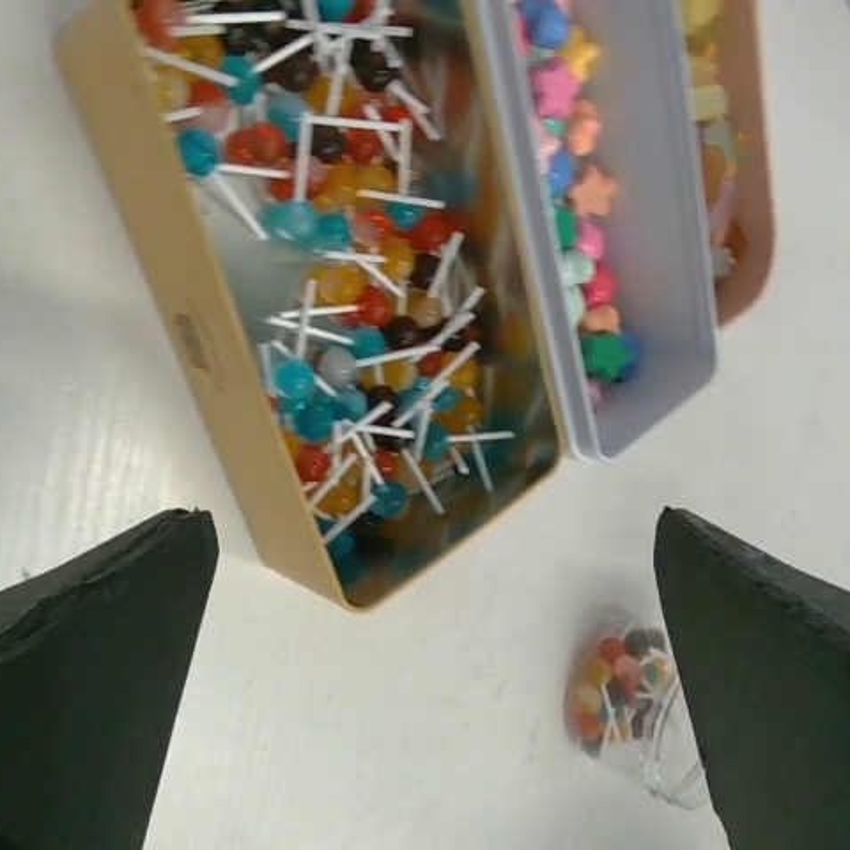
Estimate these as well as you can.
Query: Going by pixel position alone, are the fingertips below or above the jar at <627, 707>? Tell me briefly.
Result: The fingertips appear above the jar at <627, 707> in the image.
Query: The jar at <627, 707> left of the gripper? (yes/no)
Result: No.
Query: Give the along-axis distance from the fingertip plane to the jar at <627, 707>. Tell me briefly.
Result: The along-axis distance from the fingertips to the jar at <627, 707> works out to 6.8 cm.
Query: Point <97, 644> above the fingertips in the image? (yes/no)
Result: No.
